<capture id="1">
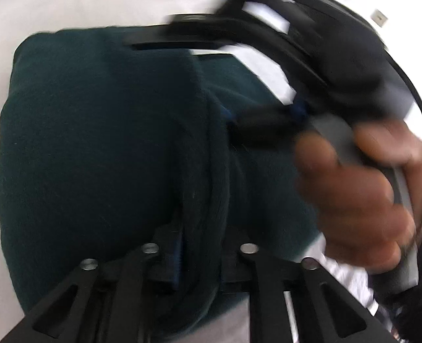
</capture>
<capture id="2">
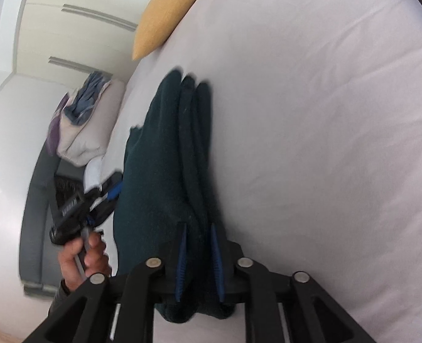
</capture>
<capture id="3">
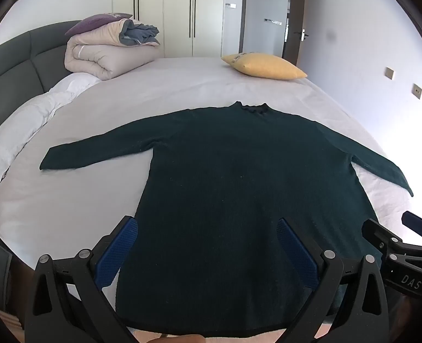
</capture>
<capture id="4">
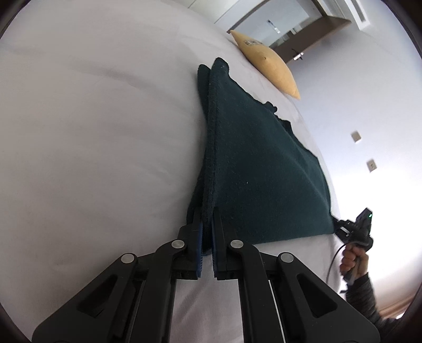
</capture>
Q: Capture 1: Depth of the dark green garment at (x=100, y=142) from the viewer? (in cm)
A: Around 11 cm.
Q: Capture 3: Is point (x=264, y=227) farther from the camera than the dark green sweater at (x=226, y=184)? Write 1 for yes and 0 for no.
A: 0
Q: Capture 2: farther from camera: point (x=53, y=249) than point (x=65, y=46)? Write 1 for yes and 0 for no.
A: 0
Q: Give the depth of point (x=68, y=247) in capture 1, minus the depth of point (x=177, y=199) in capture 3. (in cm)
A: -22 cm.
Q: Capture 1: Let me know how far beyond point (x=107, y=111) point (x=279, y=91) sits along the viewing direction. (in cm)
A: Around 19 cm.
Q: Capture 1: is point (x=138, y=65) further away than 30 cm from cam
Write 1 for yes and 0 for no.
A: 0
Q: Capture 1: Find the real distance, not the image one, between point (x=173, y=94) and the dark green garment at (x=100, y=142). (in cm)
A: Around 6 cm.
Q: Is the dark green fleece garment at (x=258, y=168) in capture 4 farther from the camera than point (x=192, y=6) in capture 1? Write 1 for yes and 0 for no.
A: 0
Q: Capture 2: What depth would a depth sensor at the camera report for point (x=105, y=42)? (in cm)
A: Around 156 cm.
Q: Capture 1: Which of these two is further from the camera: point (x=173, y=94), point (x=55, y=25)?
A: Point (x=55, y=25).
